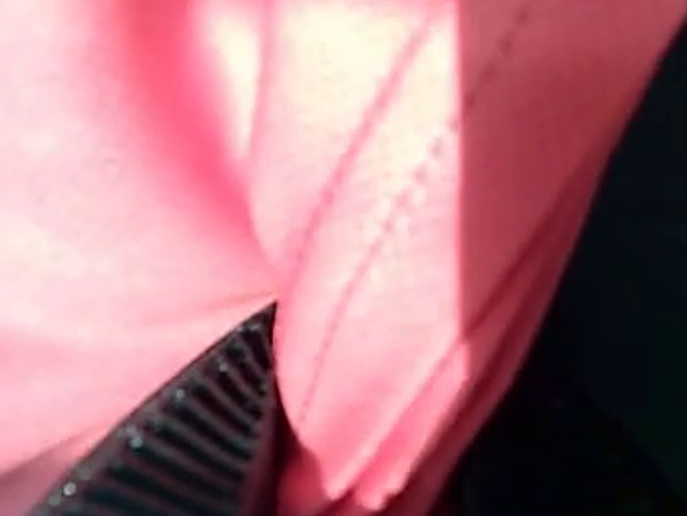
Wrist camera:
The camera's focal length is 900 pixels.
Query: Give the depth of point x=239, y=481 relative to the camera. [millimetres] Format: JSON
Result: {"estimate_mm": 98}
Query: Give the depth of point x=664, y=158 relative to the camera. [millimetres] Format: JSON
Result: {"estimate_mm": 117}
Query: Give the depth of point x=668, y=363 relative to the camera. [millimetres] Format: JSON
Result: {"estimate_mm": 136}
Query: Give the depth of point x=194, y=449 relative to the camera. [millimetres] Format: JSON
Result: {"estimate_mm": 101}
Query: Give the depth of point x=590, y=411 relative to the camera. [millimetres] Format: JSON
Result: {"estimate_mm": 102}
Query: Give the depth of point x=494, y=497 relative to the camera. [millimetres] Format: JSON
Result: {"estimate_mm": 91}
